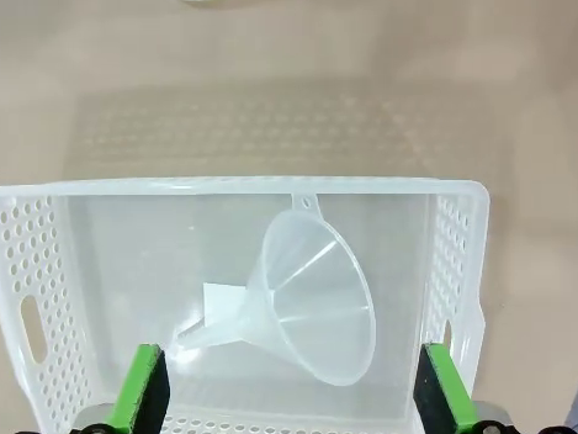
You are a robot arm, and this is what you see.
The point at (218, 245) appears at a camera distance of 0.296m.
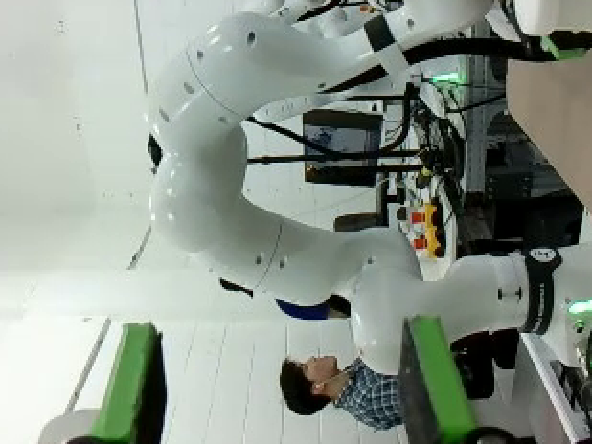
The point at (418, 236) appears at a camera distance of 2.244m.
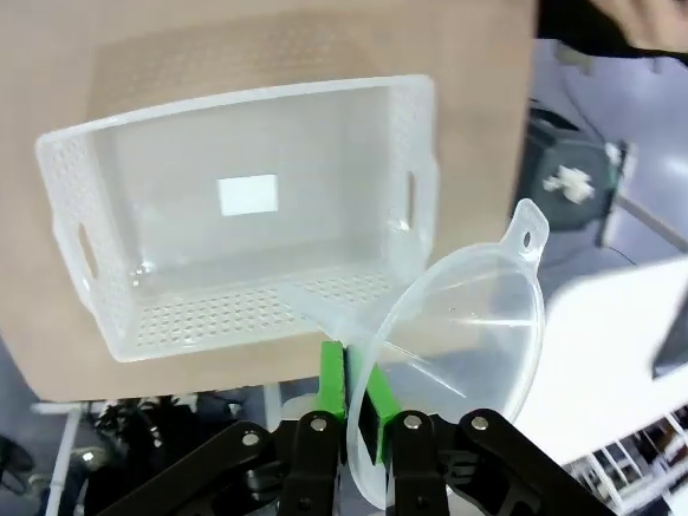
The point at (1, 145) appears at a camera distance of 0.288m.
